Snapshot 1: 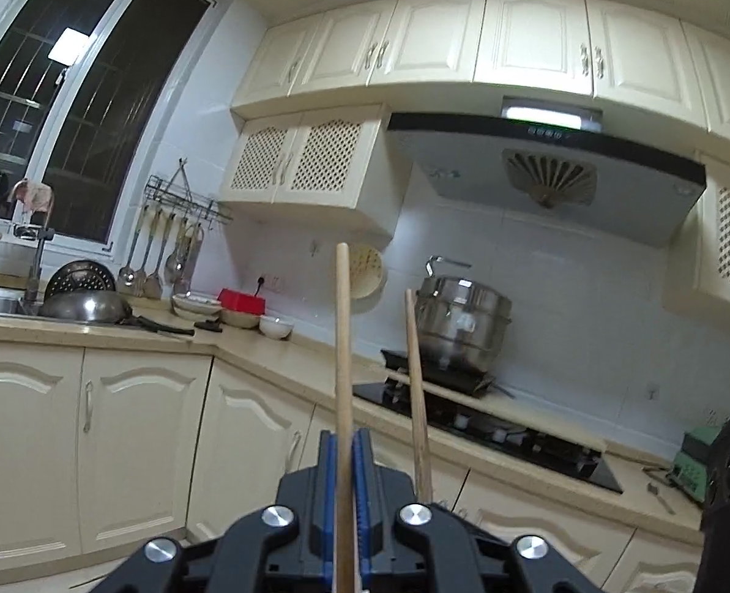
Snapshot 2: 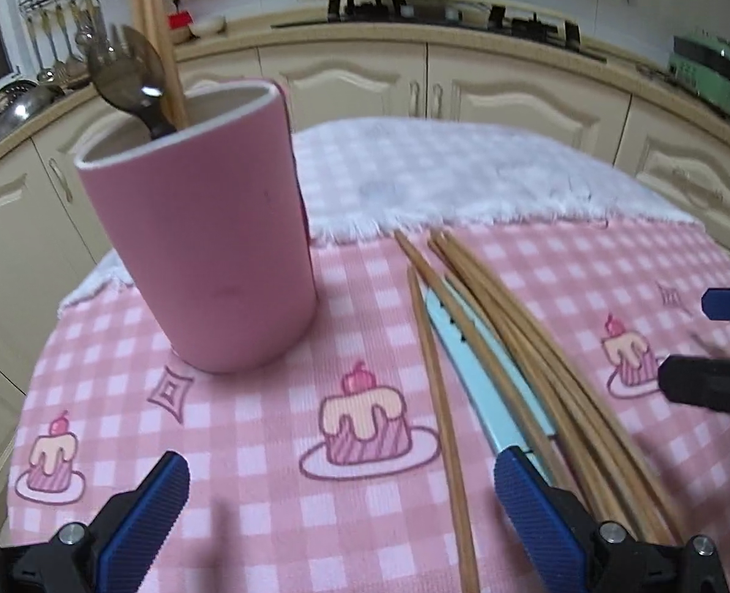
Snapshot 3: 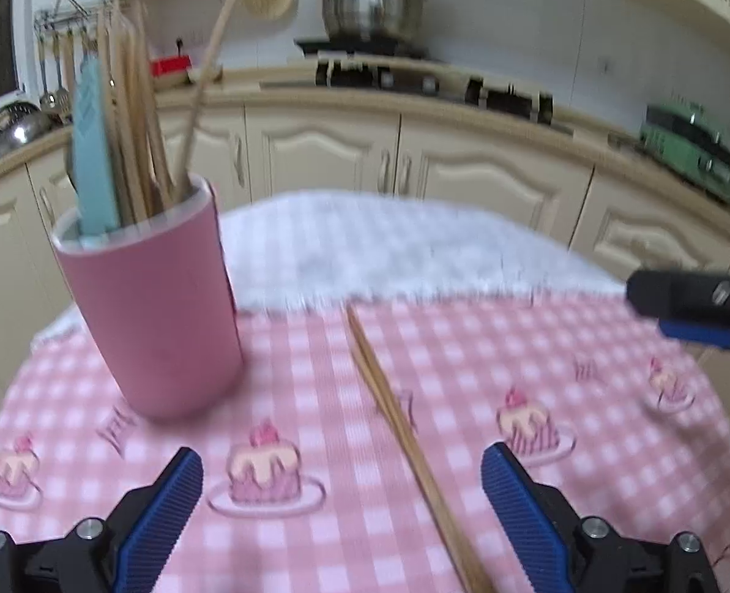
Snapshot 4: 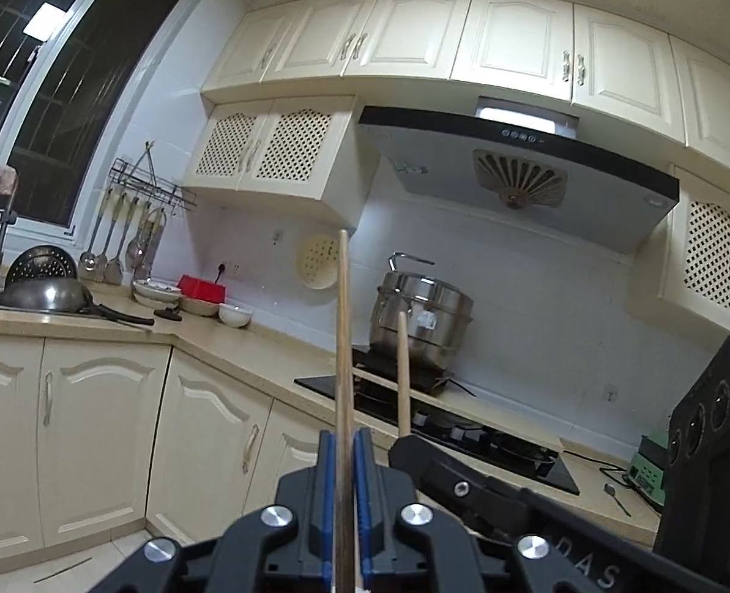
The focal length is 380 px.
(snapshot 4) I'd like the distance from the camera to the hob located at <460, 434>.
roughly 31.8 inches

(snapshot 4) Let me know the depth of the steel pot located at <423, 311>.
roughly 39.1 inches

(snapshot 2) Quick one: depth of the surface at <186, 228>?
roughly 4.3 inches

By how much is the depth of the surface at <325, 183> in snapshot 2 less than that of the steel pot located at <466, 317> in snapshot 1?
27.4 inches

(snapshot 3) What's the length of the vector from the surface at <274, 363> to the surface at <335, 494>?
roughly 3.6 inches

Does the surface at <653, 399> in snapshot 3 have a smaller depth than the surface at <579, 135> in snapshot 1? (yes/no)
yes

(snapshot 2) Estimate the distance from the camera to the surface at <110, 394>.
roughly 6.0 inches

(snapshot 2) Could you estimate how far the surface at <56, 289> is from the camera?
roughly 30.5 inches

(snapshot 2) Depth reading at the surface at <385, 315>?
roughly 7.3 inches

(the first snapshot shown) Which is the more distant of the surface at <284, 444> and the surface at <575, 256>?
the surface at <575, 256>

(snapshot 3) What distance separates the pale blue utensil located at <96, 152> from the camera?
roughly 5.5 inches

